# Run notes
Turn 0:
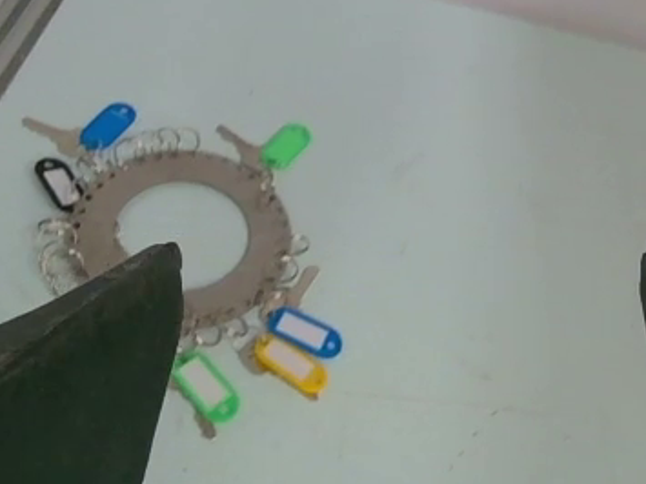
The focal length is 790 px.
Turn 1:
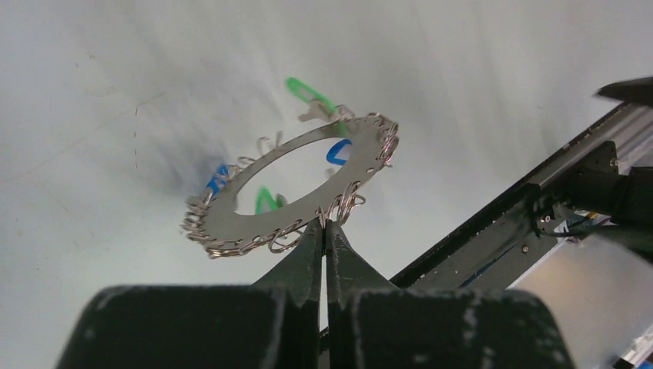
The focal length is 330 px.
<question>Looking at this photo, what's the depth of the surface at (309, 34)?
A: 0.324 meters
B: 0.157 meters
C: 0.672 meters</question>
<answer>A</answer>
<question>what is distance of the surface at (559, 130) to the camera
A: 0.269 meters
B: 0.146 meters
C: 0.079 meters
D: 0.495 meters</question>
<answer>D</answer>
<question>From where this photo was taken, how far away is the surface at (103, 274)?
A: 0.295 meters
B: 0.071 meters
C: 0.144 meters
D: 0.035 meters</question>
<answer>A</answer>
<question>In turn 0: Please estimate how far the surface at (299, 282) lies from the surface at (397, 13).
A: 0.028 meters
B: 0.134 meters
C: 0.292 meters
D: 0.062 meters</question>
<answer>C</answer>
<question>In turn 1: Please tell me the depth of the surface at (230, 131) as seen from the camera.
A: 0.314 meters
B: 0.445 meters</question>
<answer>A</answer>
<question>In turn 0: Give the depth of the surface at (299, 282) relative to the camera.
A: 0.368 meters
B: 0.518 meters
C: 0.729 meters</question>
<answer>B</answer>
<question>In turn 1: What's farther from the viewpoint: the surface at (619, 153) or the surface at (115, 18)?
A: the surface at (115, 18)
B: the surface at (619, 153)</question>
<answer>B</answer>
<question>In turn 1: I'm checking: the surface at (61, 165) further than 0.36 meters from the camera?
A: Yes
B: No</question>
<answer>B</answer>
